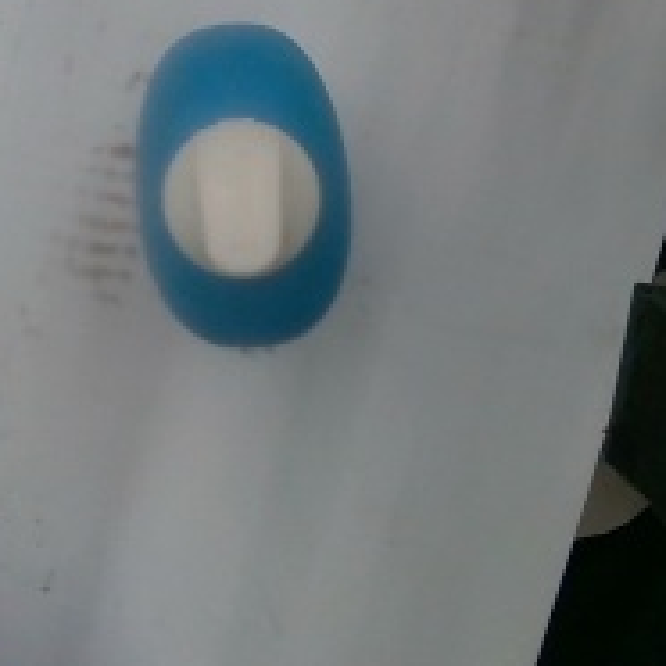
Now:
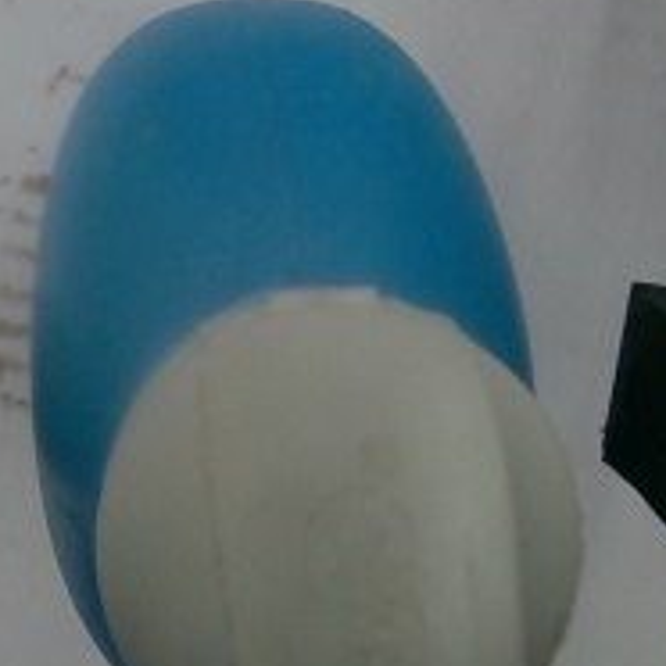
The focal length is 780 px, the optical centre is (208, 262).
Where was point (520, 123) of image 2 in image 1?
[453, 98]
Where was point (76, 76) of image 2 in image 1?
[145, 78]
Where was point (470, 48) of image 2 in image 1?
[416, 47]
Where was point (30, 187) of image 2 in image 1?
[116, 153]
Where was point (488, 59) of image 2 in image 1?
[429, 54]
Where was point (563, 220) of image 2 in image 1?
[486, 165]
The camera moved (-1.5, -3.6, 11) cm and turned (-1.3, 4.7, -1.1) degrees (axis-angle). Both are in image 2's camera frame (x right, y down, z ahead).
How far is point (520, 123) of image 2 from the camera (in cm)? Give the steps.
In image 1: (453, 98)
Lens distortion: small
With the camera's turn undone = (453, 98) rotated by (1.3, -4.7, 1.1) degrees = (389, 87)
Parallax in x = 389 - 520 = -131 px
Pixels from centre = 389 - 208 = 181 px
Depth = (focal length * move right - pixels from centre * move ahead) / parallax = (780 * (-1.5) - 181 * 11) / (-131) = (-1170 - 1991) / (-131) = -3161 / (-131) = 24.1 cm
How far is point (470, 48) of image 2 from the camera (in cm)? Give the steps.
In image 1: (416, 47)
Lens distortion: small
With the camera's turn undone = (416, 47) rotated by (1.3, -4.7, 1.1) degrees = (354, 35)
Parallax in x = 354 - 470 = -116 px
Pixels from centre = 354 - 208 = 146 px
Depth = (focal length * move right - pixels from centre * move ahead) / parallax = (780 * (-1.5) - 146 * 11) / (-116) = (-1170 - 1606) / (-116) = -2776 / (-116) = 23.9 cm
